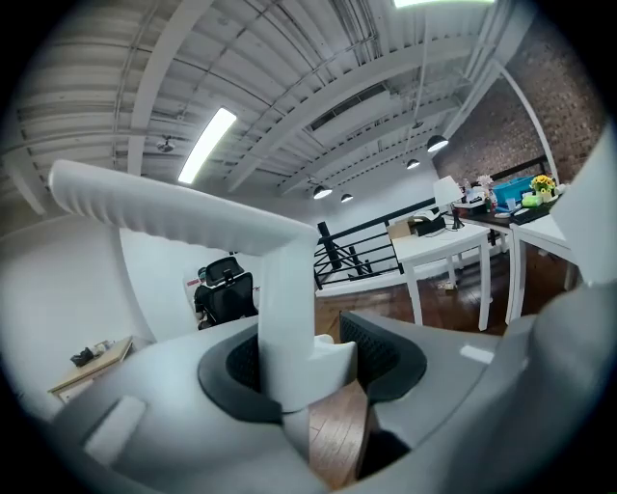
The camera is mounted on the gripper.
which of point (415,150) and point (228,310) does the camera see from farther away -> Point (415,150)
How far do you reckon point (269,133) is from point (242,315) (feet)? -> Around 8.7 feet
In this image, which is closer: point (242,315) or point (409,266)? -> Point (409,266)
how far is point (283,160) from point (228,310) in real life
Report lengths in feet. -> Around 10.7 feet
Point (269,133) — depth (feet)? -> Around 6.7 feet
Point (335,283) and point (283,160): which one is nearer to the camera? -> Point (335,283)
